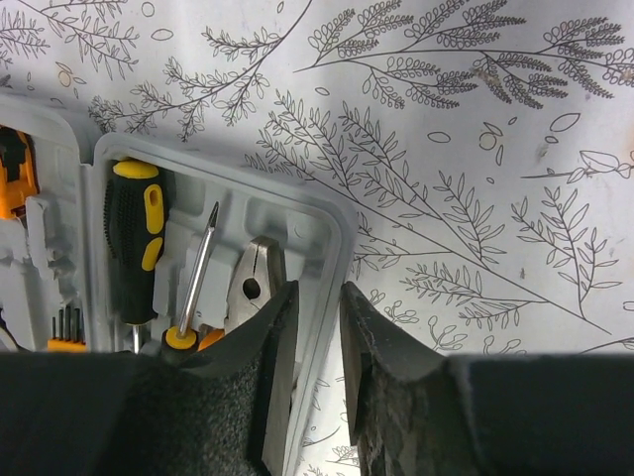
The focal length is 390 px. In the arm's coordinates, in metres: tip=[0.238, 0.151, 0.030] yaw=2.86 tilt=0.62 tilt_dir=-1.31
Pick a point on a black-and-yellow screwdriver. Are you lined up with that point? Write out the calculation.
Black-and-yellow screwdriver: pixel (135, 208)
Spot straight below the gripper: (332, 274)
Error right in the picture ≈ -0.083 m
Error up in the picture ≈ 0.026 m
Picture right, in the arm's axes = (cos(yaw), sin(yaw)) = (cos(2.86), sin(2.86)) = (-0.961, 0.278)
Picture up, in the arm's axes = (-sin(yaw), cos(yaw)) = (-0.278, -0.961)
Move = error right × picture right + error up × picture up = -0.083 × (-0.961, 0.278) + 0.026 × (-0.278, -0.961) = (0.073, -0.048) m
New position = tip + move = (0.238, 0.151) + (0.073, -0.048) = (0.311, 0.103) m
Length of the move = √(0.073² + (-0.048)²) = 0.087 m
Lined up (within 0.02 m)? 0.087 ≥ 0.02, so no
